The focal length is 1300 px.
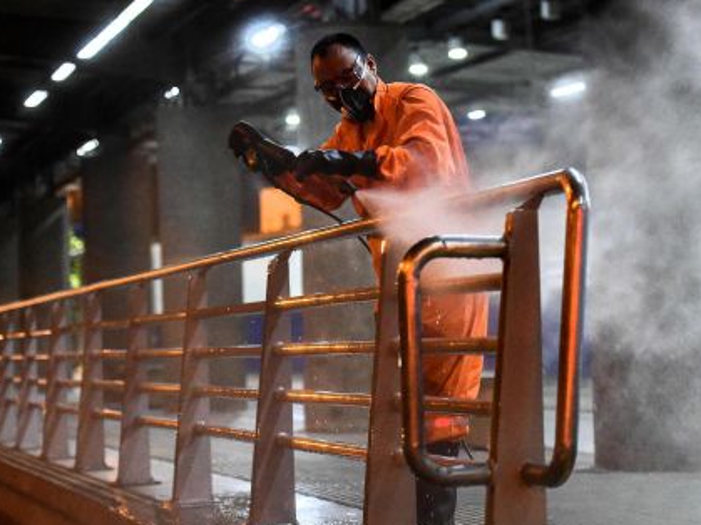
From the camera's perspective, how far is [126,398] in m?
6.81

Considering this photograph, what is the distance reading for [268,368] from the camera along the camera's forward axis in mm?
4907

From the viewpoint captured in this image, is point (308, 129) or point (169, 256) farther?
point (169, 256)

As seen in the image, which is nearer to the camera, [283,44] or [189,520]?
[189,520]

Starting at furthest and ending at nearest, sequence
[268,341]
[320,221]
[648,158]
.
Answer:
1. [320,221]
2. [648,158]
3. [268,341]

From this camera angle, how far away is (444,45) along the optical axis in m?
19.3

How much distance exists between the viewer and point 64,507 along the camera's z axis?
22.4ft

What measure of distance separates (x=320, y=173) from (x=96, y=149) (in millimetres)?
19913

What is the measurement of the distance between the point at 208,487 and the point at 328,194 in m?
1.84

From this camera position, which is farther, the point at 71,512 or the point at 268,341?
the point at 71,512

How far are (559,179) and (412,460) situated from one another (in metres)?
0.78

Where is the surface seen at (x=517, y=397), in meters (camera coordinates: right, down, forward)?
(0.43, 0.35, 3.34)

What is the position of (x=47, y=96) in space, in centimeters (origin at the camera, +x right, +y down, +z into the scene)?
(-501, -275, 2155)

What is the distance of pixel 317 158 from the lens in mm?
4049

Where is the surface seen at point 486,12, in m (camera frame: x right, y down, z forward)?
(1.84, -3.40, 17.64)

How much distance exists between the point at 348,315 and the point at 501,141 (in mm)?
13661

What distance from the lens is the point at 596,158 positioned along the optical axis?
8261 millimetres

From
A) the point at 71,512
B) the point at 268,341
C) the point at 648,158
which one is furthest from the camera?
the point at 648,158

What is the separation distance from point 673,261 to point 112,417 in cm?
347

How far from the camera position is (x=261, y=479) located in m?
4.90

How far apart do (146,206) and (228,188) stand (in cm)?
464

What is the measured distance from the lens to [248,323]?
2300 cm

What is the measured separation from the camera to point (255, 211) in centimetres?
3465
